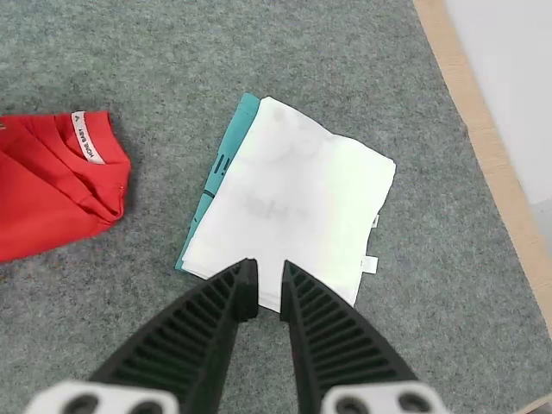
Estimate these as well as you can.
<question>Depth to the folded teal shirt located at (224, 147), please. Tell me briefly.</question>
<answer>Depth: 0.341 meters.</answer>
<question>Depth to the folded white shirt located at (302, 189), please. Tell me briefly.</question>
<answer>Depth: 0.333 meters.</answer>
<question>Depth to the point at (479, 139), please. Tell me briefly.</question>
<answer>Depth: 0.465 meters.</answer>
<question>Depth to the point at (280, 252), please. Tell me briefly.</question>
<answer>Depth: 0.316 meters.</answer>
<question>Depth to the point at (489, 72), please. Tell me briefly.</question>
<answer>Depth: 0.485 meters.</answer>
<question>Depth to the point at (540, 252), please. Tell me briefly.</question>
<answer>Depth: 0.441 meters.</answer>
